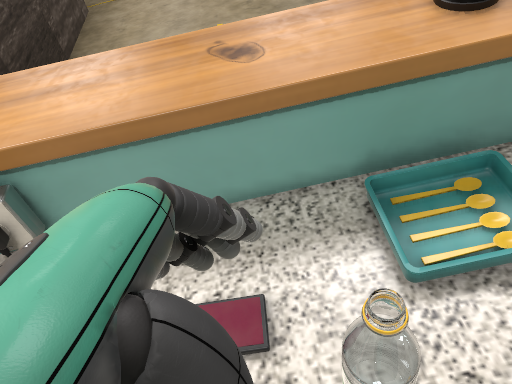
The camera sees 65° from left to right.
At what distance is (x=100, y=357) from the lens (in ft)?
0.26

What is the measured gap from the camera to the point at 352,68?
52.1 centimetres

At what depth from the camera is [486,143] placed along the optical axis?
0.66 meters

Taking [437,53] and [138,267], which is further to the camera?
[437,53]

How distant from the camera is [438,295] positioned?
50.6 centimetres

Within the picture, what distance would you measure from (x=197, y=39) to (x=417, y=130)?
378 millimetres

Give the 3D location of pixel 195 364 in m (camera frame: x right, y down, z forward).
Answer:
(-0.014, 0.040, 0.095)

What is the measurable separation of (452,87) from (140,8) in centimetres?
407.7

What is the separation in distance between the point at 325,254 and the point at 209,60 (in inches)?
13.04

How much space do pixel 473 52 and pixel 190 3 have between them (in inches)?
150.99

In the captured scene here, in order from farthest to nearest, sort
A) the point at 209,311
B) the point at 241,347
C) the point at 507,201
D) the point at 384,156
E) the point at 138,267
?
the point at 384,156
the point at 507,201
the point at 209,311
the point at 241,347
the point at 138,267

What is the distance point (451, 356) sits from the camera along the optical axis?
454mm

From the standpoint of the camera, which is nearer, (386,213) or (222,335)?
(222,335)

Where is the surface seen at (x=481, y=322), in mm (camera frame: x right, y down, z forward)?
(264, 153, 474)

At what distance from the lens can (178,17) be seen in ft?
12.09

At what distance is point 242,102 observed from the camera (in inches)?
20.82

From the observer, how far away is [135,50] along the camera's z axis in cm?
67.2

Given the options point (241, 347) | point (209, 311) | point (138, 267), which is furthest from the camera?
point (209, 311)

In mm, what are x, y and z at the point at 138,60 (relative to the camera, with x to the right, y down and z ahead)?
(-186, -209, 643)

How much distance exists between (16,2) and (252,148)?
2987 millimetres

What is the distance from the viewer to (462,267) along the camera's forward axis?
505 mm

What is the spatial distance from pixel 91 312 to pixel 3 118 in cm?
61.4
